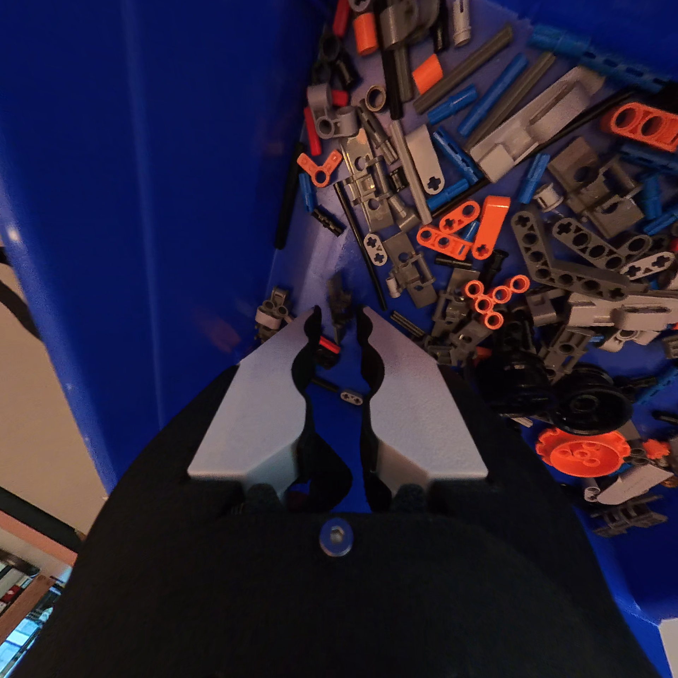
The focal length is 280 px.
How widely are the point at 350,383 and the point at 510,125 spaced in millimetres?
145

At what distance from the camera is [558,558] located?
1.97 inches

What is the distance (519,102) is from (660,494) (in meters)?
0.223

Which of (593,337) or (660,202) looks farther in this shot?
(593,337)

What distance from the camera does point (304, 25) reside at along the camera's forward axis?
9.0 cm

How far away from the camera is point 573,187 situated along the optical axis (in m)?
0.102

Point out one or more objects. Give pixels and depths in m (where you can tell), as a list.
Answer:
- blue bin (165,183): 0.073 m
- orange hub (581,453): 0.157 m
- red-and-black pin (327,345)
- small grey link (351,395): 0.186 m

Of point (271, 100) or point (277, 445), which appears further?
point (271, 100)

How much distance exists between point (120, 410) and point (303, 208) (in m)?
0.111

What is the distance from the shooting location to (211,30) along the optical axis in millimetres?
65

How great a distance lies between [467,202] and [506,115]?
0.028 m

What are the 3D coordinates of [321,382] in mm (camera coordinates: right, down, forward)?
(-11, 29, 189)

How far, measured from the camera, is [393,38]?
88 mm

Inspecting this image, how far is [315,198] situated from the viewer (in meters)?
0.131

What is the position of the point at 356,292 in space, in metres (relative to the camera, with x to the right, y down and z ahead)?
(0.009, -0.025, 0.151)

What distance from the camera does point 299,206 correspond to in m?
0.135

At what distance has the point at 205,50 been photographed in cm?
6.6

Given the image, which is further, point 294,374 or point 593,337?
point 593,337
